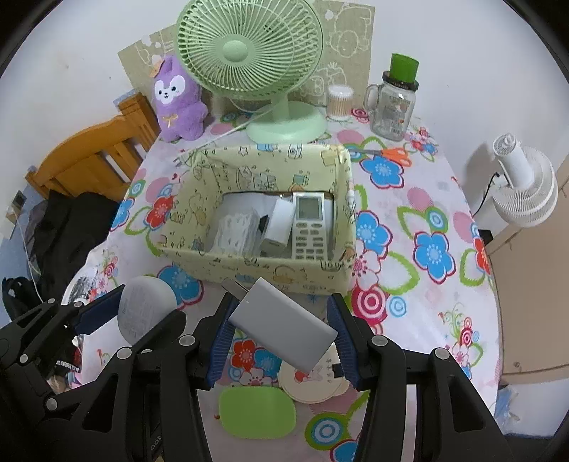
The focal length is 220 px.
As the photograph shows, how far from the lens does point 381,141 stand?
15.29 inches

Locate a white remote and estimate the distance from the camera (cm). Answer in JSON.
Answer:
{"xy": [308, 227], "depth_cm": 27.7}

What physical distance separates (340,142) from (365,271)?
26.4 centimetres

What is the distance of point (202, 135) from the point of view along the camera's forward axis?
0.452 meters

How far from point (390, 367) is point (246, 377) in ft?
0.726

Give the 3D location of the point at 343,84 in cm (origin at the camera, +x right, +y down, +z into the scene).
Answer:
(14.3, -38.0, 40.7)

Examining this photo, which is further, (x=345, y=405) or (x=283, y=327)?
(x=345, y=405)

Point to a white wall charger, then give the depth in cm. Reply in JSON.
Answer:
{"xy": [283, 323], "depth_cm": 9.2}

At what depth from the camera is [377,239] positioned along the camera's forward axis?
291 millimetres

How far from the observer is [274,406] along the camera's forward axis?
201 mm

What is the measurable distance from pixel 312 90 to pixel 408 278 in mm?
464

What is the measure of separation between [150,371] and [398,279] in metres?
0.287

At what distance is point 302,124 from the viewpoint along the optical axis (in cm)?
39.6

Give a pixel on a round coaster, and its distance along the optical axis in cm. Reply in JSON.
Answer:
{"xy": [313, 380], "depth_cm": 21.1}

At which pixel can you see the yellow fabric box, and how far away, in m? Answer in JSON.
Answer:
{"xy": [263, 268], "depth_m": 0.190}

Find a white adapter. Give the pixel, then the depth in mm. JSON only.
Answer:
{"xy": [279, 227], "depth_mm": 254}

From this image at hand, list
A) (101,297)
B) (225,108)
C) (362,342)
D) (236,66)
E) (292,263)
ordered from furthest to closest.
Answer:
(225,108)
(236,66)
(292,263)
(101,297)
(362,342)

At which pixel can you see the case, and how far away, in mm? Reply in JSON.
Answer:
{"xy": [146, 309], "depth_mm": 119}

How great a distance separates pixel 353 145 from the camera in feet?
1.263

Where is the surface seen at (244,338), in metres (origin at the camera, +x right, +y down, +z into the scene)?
(-0.047, 0.117, 0.249)

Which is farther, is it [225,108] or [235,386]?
[225,108]

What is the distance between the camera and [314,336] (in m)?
0.090

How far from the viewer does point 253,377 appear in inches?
8.91
